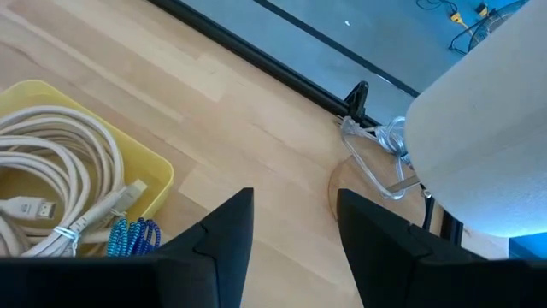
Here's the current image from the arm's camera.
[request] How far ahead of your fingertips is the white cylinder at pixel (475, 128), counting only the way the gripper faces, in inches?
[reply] 3.6 in.
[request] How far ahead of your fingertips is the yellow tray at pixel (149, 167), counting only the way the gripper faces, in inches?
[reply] 7.5 in.
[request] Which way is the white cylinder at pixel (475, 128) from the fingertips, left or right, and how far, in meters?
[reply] Right by 0.132 m.
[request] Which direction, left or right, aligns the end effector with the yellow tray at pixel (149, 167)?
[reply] Left.
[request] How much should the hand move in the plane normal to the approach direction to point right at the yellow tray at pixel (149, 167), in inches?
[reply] Left by 5.9 in and down by 2.7 in.
